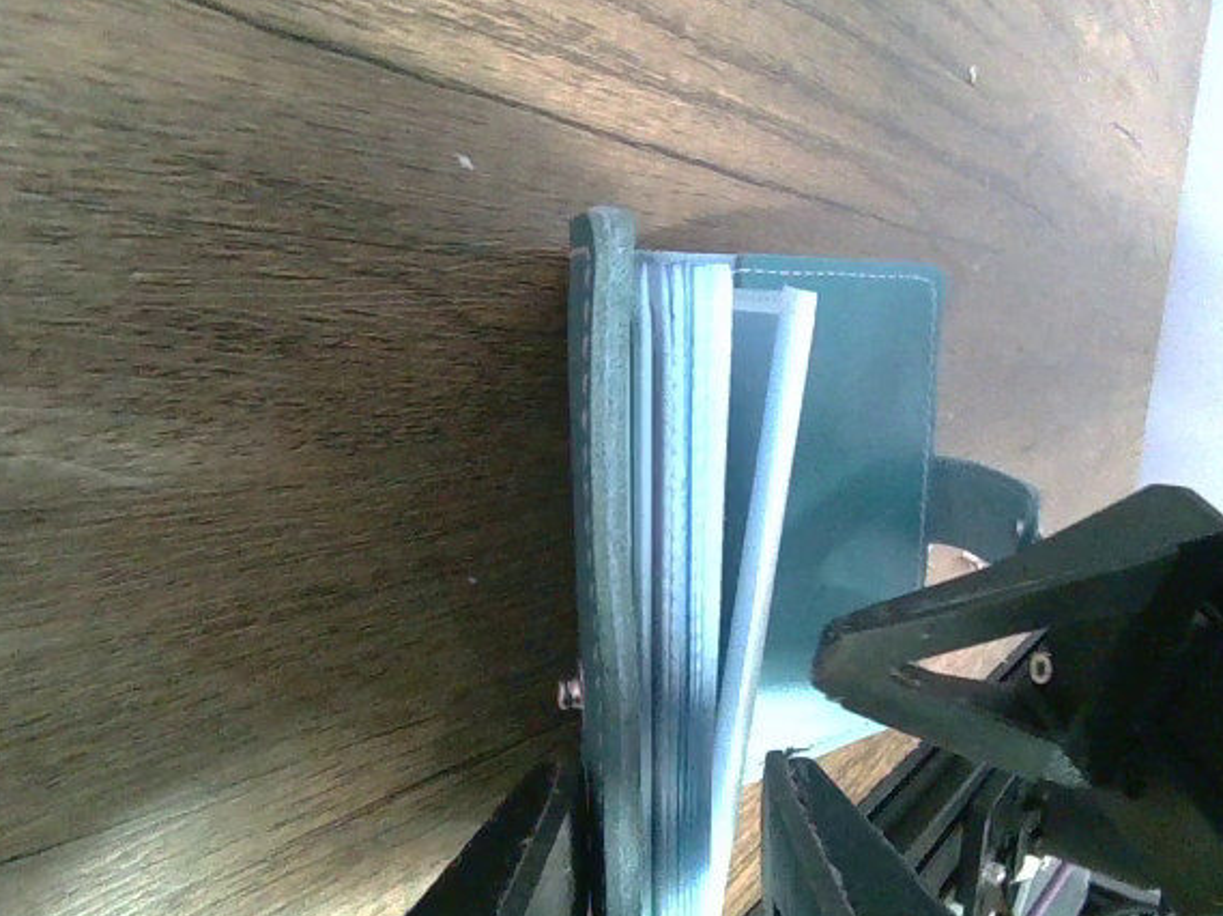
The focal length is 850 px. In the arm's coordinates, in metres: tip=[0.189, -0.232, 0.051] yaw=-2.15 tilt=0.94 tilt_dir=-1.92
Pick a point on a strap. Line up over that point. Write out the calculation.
Strap: at (985, 510)
Where the gripper would land: (660, 802)
Error right in the image ≈ 0.133 m
Error up in the image ≈ 0.005 m
Image right, in the arm's axes = (cos(yaw), sin(yaw)) = (cos(-2.15), sin(-2.15)) = (-0.547, -0.837)
Image up, in the arm's axes = (-sin(yaw), cos(yaw)) = (0.837, -0.547)
Move = error right * image right + error up * image up = 0.133 * (-0.547, -0.837) + 0.005 * (0.837, -0.547) = (-0.069, -0.114) m
Target = tip + move = (0.189, -0.232) + (-0.069, -0.114) = (0.120, -0.346) m
Distance to move = sqrt((-0.069)^2 + (-0.114)^2) = 0.133 m
Lined up to begin with (within 0.02 m)? 0.133 >= 0.02, so no
